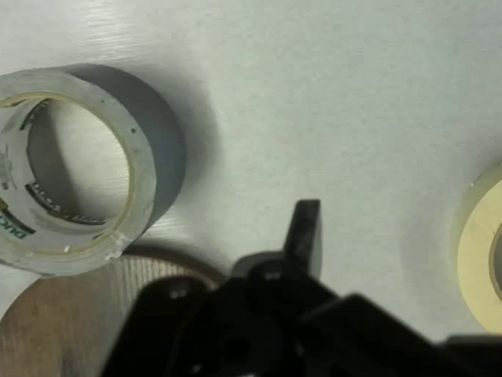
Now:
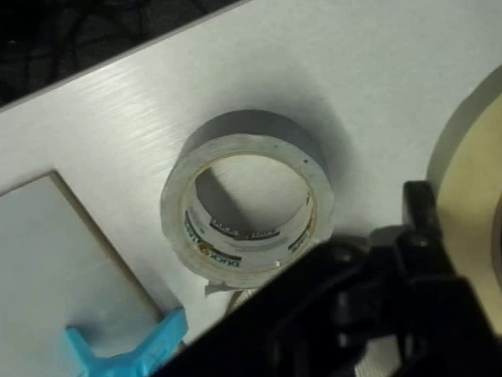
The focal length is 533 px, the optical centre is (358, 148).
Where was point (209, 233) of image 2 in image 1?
[15, 193]
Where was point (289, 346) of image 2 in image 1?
on the gripper
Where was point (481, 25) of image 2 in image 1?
[404, 52]
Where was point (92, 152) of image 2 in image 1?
out of view
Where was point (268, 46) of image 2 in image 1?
[155, 1]
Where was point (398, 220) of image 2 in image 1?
[254, 258]
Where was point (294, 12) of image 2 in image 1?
out of view
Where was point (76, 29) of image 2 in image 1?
hidden
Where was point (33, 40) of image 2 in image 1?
hidden
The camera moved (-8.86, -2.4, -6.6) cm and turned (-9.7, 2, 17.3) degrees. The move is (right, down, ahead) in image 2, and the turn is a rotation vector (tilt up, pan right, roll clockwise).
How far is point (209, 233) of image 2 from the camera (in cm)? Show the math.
In image 1: (15, 193)
Lens distortion: small
Corrected for the turn = (15, 193) rotated by (9.7, -2, -17.3) degrees = (10, 208)
Disparity in x = 10 - 209 = -199 px
Pixels from centre = 10 - 358 = -348 px
Depth = (focal length * move right - pixels from centre * move ahead) / disparity = (533 * (-8.86) - (-348) * (-6.6)) / (-199) = (-4722.38 - 2296.8) / (-199) = -7019.18 / (-199) = 35.3 cm
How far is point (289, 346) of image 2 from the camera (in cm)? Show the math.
In image 1: it moves with the camera, so can't triangulate
Depth by eye: about 9.7 cm
